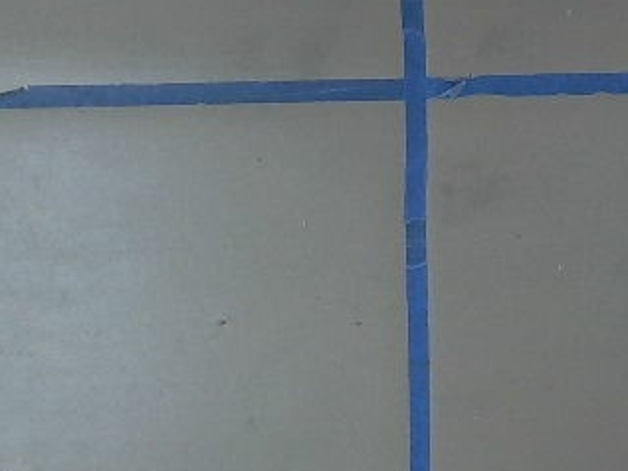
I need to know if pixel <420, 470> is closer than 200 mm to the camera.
No.
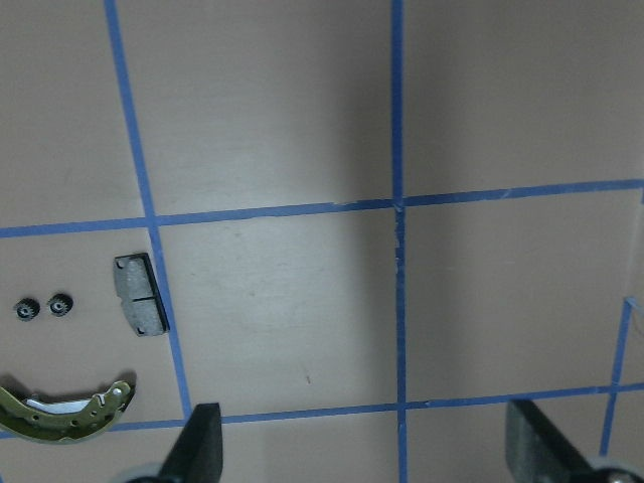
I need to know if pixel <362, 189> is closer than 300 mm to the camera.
No.
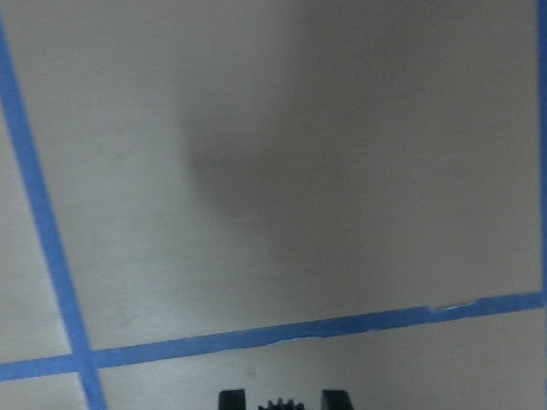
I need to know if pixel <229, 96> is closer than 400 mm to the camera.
Yes.
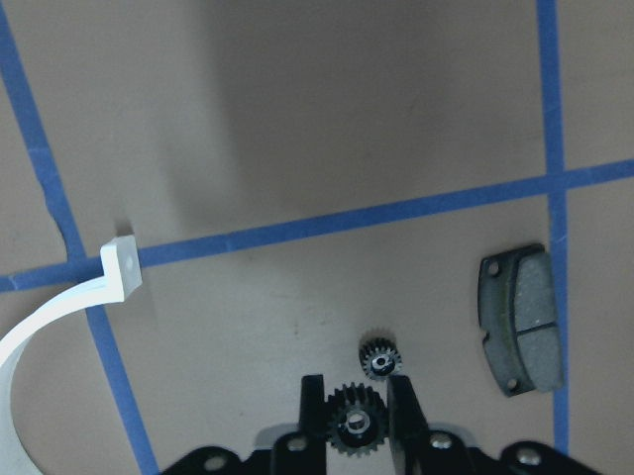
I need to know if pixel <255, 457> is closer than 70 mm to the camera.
No.
